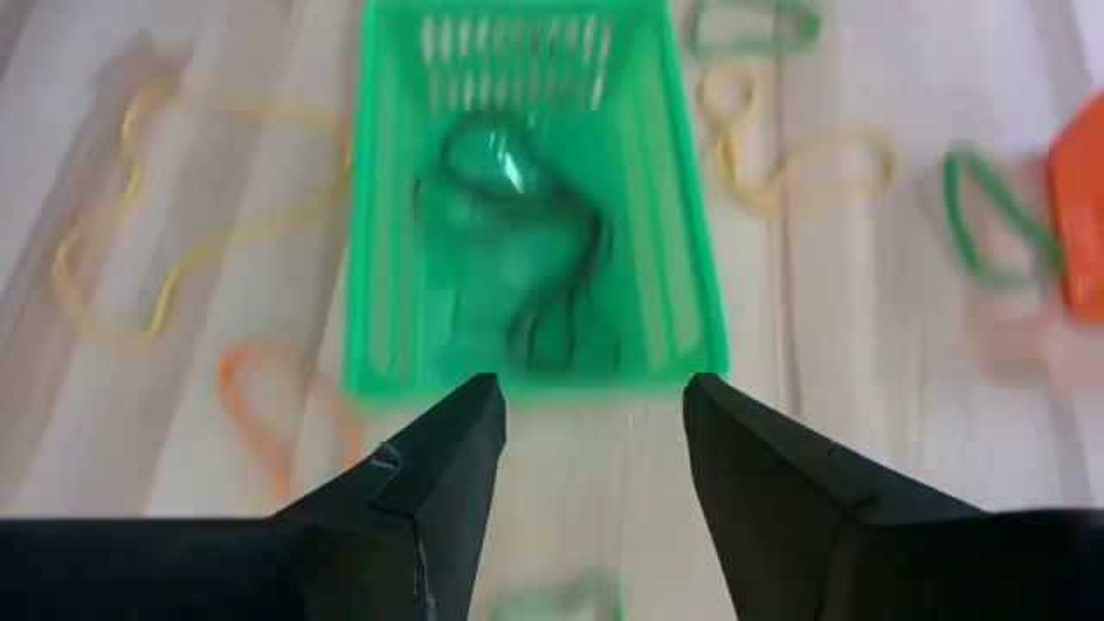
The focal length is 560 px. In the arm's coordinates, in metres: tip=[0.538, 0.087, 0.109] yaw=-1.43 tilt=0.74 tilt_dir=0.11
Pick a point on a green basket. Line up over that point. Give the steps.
Green basket: at (513, 207)
Spot straight below the gripper: (568, 463)
Offset right in the image ≈ -0.023 m
Offset up in the image ≈ 0.104 m
Image right, in the arm's axes = (cos(yaw), sin(yaw)) = (cos(-1.43), sin(-1.43)) = (0.140, -0.990)
Image up, in the arm's axes = (-sin(yaw), cos(yaw)) = (0.990, 0.140)
Move = offset right · image right + offset up · image up = -0.023 · (0.140, -0.990) + 0.104 · (0.990, 0.140) = (0.100, 0.037) m
Target = tip + move = (0.538, 0.087) + (0.100, 0.037) = (0.638, 0.124) m
Distance to move = √(0.100² + 0.037²) = 0.107 m
Lined up before moving (within 0.02 m)? 0.107 ≥ 0.02, so no
